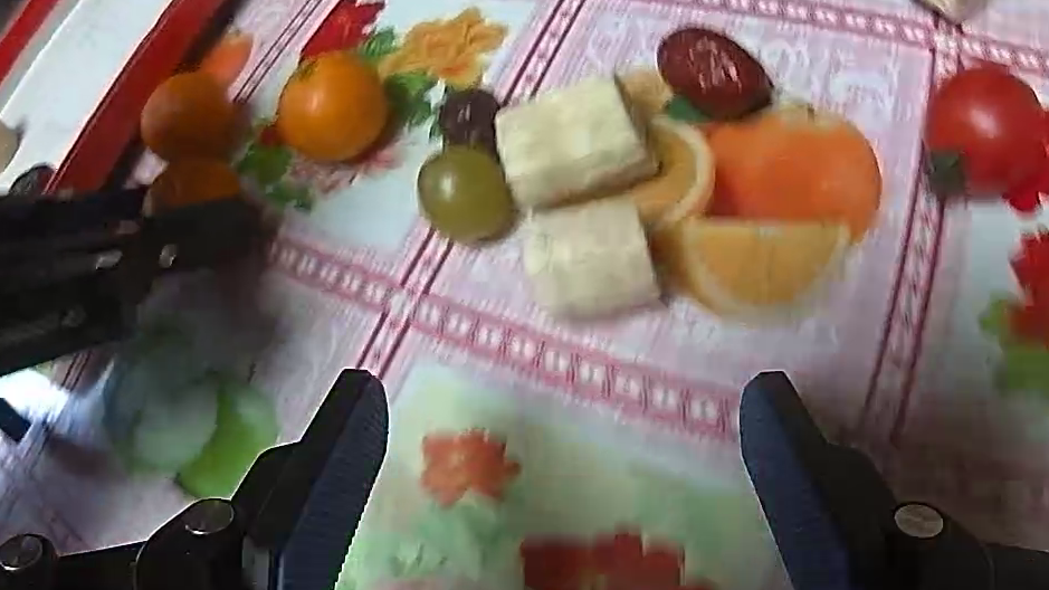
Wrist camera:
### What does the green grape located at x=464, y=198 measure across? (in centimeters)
The width of the green grape located at x=464, y=198 is 2.3cm.

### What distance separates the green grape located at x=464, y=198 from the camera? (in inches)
Looking through the camera, the green grape located at x=464, y=198 is about 6.8in away.

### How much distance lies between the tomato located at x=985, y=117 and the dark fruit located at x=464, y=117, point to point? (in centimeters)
The straight-line distance between the tomato located at x=985, y=117 and the dark fruit located at x=464, y=117 is 13.2cm.

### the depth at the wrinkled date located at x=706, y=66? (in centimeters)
The wrinkled date located at x=706, y=66 lies at roughly 17.4cm from the camera.

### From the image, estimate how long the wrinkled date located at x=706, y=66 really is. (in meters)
At full length, the wrinkled date located at x=706, y=66 measures close to 0.032m.

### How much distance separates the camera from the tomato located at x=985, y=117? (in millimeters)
From where the picture was taken, the tomato located at x=985, y=117 is about 133mm away.

